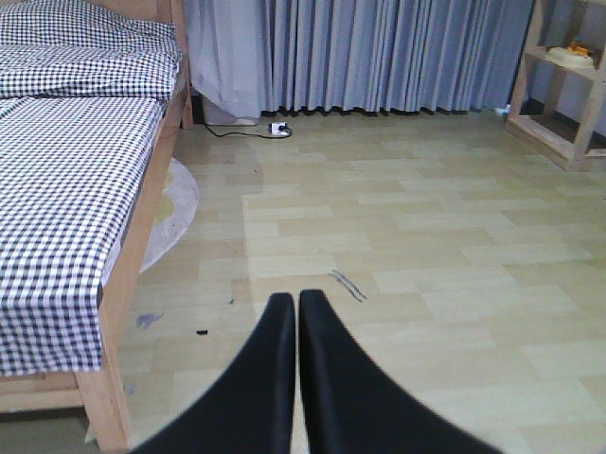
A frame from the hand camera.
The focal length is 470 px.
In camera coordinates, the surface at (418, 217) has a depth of 200.0cm.
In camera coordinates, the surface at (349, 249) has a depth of 177.7cm.
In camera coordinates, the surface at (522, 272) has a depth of 168.9cm.
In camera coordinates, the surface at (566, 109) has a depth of 289.9cm.
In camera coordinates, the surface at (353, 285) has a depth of 159.4cm.
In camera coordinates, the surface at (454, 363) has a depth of 131.6cm.
